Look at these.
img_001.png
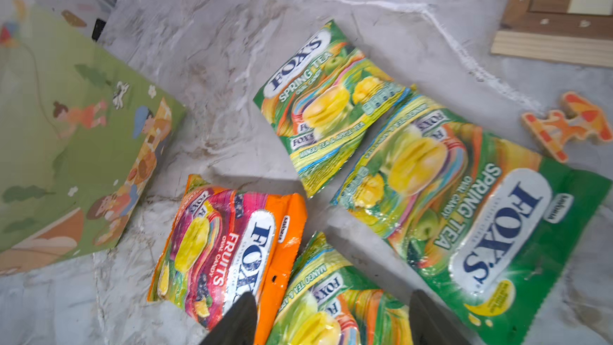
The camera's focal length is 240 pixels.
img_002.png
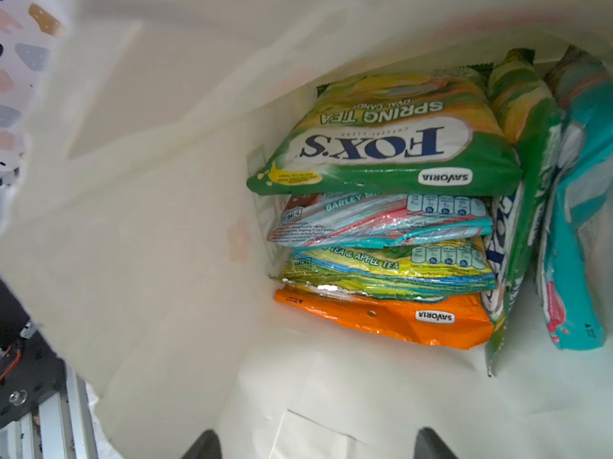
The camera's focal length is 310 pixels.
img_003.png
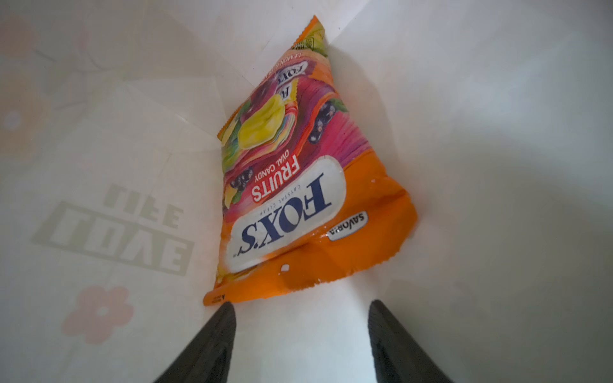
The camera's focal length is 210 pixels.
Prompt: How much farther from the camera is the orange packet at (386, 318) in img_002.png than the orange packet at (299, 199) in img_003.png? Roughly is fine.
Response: 0.07 metres

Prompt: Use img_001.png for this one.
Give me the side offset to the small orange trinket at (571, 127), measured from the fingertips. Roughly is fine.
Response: 0.19 metres right

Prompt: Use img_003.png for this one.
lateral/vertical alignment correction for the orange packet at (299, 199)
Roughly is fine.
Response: 0.00 metres left, 0.03 metres up

